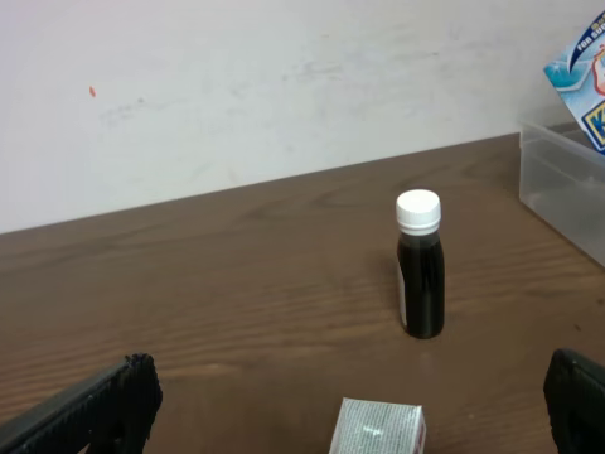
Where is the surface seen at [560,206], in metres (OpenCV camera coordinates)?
(0.255, -0.021, 0.381)

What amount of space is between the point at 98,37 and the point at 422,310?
19.84 inches

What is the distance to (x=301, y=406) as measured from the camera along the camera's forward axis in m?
0.29

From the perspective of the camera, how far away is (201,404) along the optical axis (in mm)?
305

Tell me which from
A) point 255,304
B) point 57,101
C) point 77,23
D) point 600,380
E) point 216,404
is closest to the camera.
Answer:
point 600,380

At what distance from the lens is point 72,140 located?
22.98 inches

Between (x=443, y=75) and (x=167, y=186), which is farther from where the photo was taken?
(x=167, y=186)

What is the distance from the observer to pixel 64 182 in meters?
0.61

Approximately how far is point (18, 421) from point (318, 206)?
468 millimetres

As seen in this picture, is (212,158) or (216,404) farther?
(212,158)

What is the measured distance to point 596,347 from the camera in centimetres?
27.2

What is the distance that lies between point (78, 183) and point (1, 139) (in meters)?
0.10

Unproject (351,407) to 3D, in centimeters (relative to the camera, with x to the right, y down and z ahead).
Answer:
(3.0, 11.0, 24.6)

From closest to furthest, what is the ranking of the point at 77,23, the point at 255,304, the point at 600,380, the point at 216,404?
the point at 600,380
the point at 216,404
the point at 255,304
the point at 77,23

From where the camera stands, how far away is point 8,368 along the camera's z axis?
1.249 feet

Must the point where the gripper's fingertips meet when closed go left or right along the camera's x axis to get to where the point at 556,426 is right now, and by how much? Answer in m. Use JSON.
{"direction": "right", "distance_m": 0.044}

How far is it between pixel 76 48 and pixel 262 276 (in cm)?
37.7

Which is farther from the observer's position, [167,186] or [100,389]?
[167,186]

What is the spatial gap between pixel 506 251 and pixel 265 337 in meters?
0.24

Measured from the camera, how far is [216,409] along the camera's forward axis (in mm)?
299

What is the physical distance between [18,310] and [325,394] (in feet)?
1.17

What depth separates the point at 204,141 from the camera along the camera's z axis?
23.33 inches

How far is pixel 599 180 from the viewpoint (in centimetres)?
31.6

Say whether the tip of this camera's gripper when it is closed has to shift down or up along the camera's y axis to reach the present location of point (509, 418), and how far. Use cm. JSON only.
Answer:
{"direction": "down", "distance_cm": 8.7}

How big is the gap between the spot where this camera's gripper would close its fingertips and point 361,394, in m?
0.21

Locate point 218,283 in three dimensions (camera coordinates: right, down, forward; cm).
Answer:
(-8.5, 5.8, 43.0)

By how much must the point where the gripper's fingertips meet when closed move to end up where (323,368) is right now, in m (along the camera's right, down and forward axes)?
(0.008, 0.073, 0.215)
